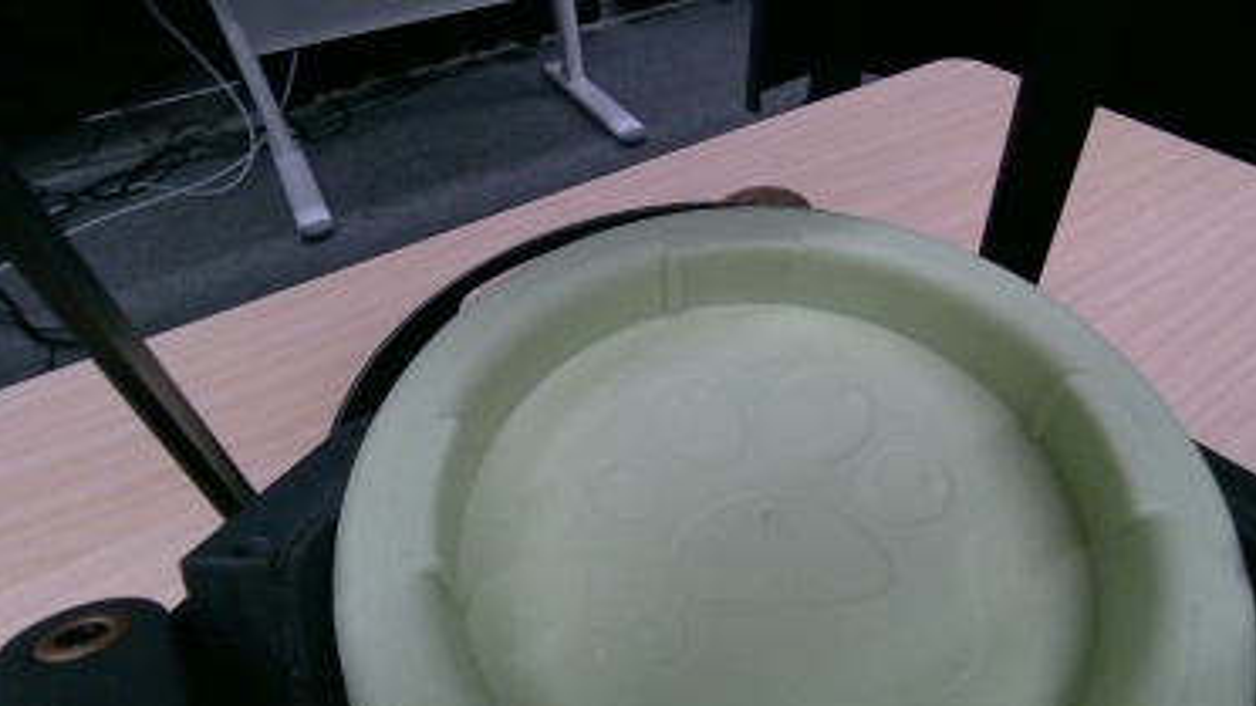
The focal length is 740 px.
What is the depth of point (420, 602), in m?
0.061
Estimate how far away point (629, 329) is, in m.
0.088
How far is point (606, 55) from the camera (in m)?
2.183
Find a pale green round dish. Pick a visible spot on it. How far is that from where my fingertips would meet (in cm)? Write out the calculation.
Where the fingertips would meet: pixel (748, 454), depth: about 11.4 cm
Pale green round dish: pixel (788, 545), depth: about 7.4 cm
Forward = object depth - fingertip depth = 7.4 - 11.4 = -4.0 cm
Right of the fingertips: about 0.1 cm
Down from the fingertips: about 0.7 cm
Straight-line distance = sqrt(forward^2 + right^2 + down^2) = sqrt((-4.0)^2 + 0.1^2 + 0.7^2) = 4.1 cm
